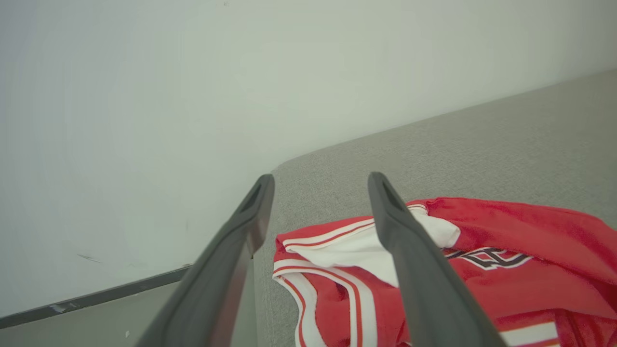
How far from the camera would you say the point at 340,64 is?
1.387 feet

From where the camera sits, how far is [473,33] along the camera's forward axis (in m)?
0.420

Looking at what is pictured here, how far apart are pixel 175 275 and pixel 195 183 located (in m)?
0.311

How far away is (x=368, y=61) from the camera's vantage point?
0.427 meters

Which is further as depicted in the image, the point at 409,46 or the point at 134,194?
the point at 134,194

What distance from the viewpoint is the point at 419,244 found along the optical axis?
0.070 metres

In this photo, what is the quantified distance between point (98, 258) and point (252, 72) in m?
0.684

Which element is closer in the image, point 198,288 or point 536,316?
point 198,288

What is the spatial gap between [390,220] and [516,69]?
0.619m

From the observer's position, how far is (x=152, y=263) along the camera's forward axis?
2.281 ft

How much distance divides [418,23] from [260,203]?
45.3 cm

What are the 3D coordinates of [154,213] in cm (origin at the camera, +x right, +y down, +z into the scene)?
(-38.0, 10.0, 57.7)

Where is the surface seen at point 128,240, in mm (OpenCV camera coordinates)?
(-480, 182, 621)

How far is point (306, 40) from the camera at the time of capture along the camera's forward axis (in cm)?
39.0

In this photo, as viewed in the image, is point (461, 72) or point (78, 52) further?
point (461, 72)

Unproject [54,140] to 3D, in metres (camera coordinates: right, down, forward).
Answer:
(-0.477, -0.061, 0.425)

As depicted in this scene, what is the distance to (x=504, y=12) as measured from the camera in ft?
1.325

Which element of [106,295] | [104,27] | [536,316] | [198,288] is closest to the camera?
[198,288]

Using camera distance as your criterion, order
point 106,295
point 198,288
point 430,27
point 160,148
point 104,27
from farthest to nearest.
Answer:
1. point 106,295
2. point 160,148
3. point 430,27
4. point 104,27
5. point 198,288

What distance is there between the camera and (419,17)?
0.390 meters

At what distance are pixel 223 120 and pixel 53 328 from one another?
72.4 centimetres

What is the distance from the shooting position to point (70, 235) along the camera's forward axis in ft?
1.894

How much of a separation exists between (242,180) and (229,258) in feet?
1.662
